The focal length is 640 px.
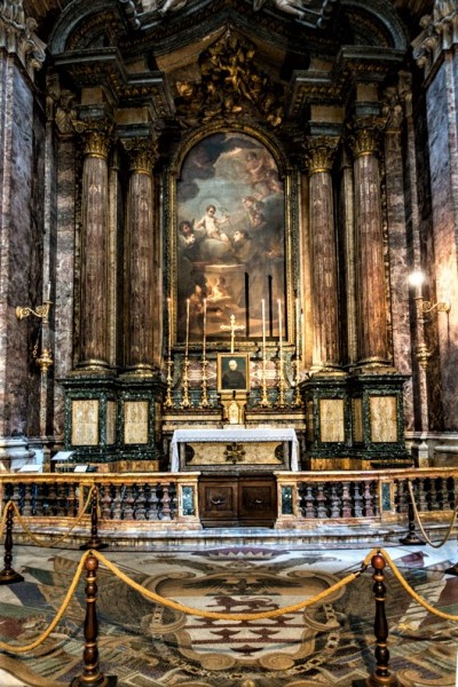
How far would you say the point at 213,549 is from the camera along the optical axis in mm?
7527

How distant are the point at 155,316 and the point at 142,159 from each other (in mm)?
3121

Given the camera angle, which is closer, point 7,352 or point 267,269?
point 7,352

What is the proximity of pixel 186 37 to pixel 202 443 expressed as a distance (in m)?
8.16

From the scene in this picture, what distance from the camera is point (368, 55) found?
38.1 feet

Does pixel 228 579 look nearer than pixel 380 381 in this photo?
Yes

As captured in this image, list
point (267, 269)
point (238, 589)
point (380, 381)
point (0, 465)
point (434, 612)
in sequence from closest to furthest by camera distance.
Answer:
point (434, 612) < point (238, 589) < point (0, 465) < point (380, 381) < point (267, 269)

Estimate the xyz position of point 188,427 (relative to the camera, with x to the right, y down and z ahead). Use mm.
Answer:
(-758, 1568, 11891)

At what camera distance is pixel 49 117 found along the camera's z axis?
1245 cm

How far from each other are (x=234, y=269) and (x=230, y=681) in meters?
10.1

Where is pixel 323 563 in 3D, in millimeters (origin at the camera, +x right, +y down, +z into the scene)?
(988, 2306, 6676)

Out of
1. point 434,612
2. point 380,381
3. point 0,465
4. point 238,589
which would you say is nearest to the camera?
point 434,612

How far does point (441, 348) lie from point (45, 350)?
6797mm

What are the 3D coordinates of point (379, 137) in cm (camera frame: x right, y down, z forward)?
(297, -405, 1258)

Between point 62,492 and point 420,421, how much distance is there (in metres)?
6.50

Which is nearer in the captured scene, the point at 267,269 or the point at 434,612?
the point at 434,612

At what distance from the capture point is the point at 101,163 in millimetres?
12023

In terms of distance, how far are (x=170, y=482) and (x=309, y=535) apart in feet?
6.21

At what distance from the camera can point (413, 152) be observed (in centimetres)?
1230

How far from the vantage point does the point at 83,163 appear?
12.6m

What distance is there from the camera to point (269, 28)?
42.2ft

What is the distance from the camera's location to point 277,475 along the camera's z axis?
26.9 feet

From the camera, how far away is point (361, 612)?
5086 mm
